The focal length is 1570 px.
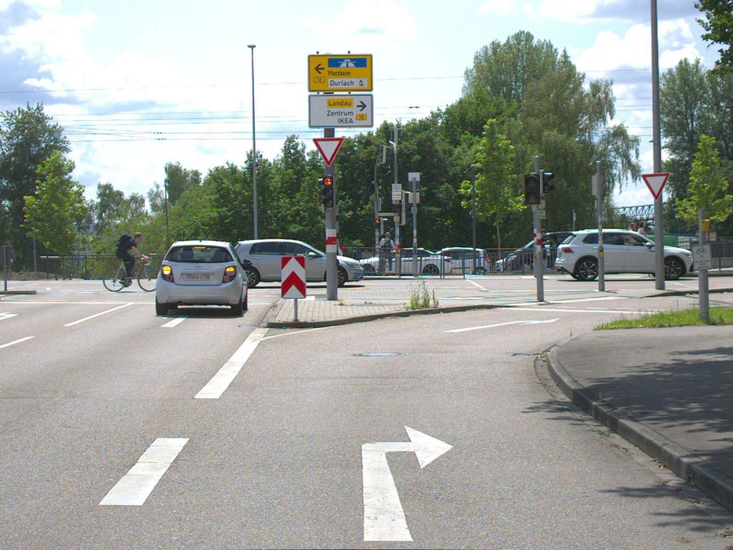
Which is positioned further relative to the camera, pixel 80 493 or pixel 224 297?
pixel 224 297

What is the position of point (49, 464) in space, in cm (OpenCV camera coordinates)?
(-215, 128, 1062)

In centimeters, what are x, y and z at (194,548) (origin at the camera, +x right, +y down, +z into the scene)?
(-85, 133, 771)

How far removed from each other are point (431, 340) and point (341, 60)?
699 inches

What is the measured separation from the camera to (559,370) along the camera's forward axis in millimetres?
18483

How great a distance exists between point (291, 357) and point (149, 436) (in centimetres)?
842

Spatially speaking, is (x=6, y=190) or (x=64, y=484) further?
(x=6, y=190)

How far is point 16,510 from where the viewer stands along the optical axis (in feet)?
28.6

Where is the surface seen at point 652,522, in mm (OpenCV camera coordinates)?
(1572, 1352, 8655)

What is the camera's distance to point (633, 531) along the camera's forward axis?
8.46m

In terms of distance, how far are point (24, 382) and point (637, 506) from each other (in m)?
8.82

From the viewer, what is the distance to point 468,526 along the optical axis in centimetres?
838

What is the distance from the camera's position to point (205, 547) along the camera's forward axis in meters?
7.72

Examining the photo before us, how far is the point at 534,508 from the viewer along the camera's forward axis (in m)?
9.04

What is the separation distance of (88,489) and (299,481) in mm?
1310

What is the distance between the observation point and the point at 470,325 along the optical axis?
1078 inches

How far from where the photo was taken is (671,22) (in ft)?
139

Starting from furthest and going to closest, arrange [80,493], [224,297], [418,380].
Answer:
[224,297], [418,380], [80,493]

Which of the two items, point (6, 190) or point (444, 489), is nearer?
point (444, 489)

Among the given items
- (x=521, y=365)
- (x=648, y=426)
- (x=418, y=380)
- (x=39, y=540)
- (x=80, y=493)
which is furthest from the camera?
(x=521, y=365)

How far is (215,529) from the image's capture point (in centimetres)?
833

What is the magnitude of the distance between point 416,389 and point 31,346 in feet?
25.4

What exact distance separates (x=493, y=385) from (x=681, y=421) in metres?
4.36
